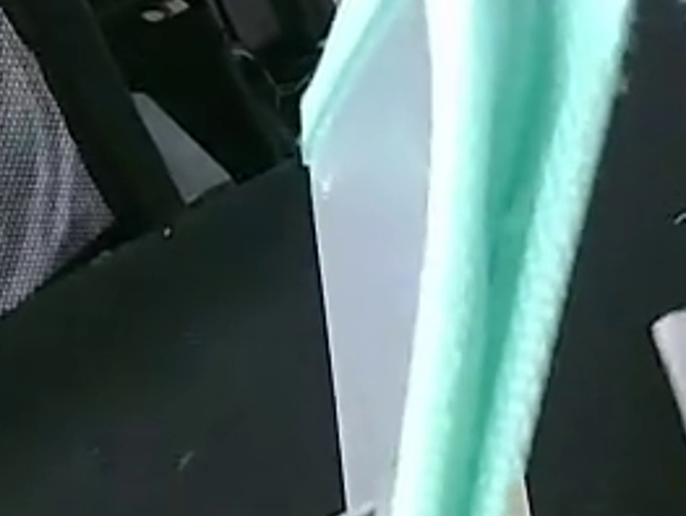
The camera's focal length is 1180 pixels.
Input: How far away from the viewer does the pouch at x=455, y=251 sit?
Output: Maybe 4.3 in.
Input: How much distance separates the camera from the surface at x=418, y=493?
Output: Maybe 4.2 in.
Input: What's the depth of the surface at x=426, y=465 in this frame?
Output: Roughly 4.2 in from the viewpoint.
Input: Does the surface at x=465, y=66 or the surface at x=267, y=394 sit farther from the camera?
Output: Farther: the surface at x=267, y=394
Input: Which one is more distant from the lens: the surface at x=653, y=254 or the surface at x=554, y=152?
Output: It's the surface at x=653, y=254.
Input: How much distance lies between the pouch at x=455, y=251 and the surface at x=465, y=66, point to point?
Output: I get 0.7 in.
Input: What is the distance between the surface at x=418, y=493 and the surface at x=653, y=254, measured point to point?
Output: Roughly 13.0 in.
